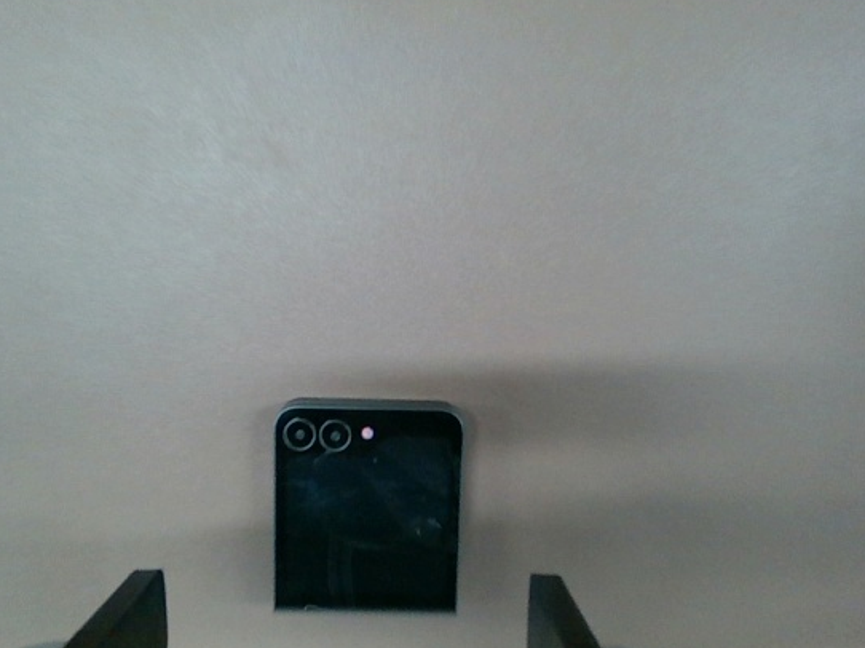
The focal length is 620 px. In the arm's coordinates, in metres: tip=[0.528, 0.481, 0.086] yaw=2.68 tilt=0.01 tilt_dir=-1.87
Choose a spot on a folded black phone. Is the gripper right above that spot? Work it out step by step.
Folded black phone: at (366, 506)
Where the gripper would land: (364, 496)
Gap right in the image ≈ 0.001 m
Gap up in the image ≈ -0.004 m
Image right, in the arm's axes = (cos(yaw), sin(yaw)) = (cos(2.68), sin(2.68)) = (-0.895, 0.445)
Image up, in the arm's axes = (-sin(yaw), cos(yaw)) = (-0.445, -0.895)
Move = gap right × image right + gap up × image up = 0.001 × (-0.895, 0.445) + (-0.004) × (-0.445, -0.895) = (0.001, 0.004) m
New position = tip + move = (0.528, 0.481) + (0.001, 0.004) = (0.529, 0.485) m
Distance to move = √(0.001² + 0.004²) = 0.004 m
Lined up (within 0.02 m)? 0.004 < 0.02, so yes
